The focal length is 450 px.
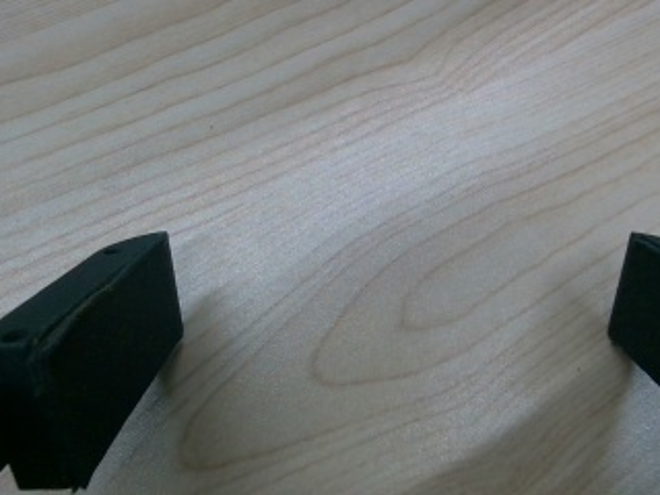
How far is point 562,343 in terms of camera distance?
0.307 ft

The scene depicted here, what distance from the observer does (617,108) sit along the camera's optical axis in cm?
12.1

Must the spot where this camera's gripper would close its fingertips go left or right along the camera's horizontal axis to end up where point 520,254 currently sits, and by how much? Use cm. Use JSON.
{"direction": "right", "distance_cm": 2.8}

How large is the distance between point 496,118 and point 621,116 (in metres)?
0.036

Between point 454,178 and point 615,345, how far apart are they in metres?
0.053

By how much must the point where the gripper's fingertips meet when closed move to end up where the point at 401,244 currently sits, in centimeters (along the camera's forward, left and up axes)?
(-0.7, 0.0, 0.8)

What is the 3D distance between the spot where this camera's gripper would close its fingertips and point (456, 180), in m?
0.029

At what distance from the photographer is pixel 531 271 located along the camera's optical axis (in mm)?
101

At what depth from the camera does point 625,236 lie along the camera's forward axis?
0.341 ft

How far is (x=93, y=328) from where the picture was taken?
6.3cm

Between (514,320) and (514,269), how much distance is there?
0.012 metres

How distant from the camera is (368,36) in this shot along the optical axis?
0.136 meters

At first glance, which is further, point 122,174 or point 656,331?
point 122,174

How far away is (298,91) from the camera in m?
0.127

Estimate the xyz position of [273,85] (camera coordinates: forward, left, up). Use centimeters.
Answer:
(12.9, 1.6, 4.6)

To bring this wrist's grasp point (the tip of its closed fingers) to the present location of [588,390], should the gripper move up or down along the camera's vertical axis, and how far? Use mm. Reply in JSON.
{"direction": "down", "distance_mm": 22}

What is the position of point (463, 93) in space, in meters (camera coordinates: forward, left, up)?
(0.125, -0.038, 0.044)

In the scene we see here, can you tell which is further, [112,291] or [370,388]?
[370,388]

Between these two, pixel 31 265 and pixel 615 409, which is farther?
pixel 31 265

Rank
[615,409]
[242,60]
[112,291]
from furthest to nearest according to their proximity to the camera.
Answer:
[242,60] > [615,409] > [112,291]

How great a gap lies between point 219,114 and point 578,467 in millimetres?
119

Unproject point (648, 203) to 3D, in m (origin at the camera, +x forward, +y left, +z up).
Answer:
(0.107, -0.081, 0.011)

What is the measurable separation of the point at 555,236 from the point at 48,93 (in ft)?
0.466

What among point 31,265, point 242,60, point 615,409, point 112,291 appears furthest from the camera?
point 242,60

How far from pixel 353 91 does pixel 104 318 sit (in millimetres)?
91

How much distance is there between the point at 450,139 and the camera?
0.118 m

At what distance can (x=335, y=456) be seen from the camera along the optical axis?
8.7cm
